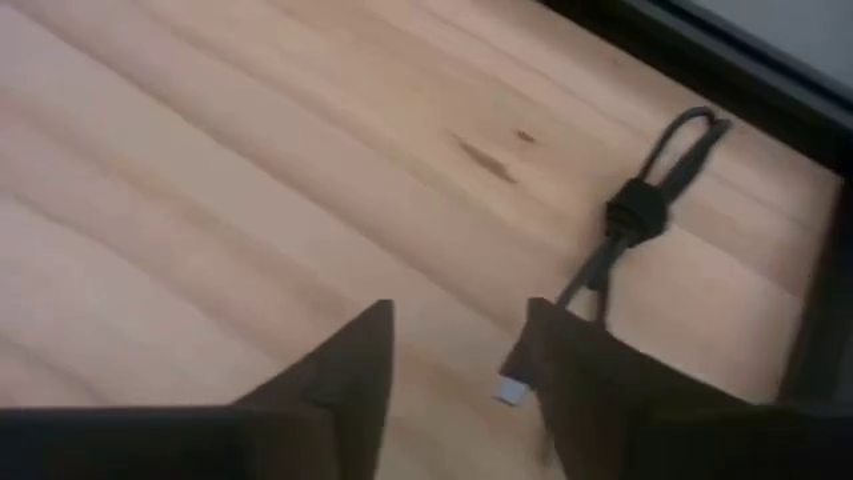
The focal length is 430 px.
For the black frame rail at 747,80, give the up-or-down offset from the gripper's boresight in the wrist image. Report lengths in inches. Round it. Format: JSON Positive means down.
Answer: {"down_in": -2}
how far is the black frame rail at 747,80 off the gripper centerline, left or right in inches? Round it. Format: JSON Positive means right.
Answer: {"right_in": 5}
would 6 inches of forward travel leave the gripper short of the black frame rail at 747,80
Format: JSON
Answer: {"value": false}
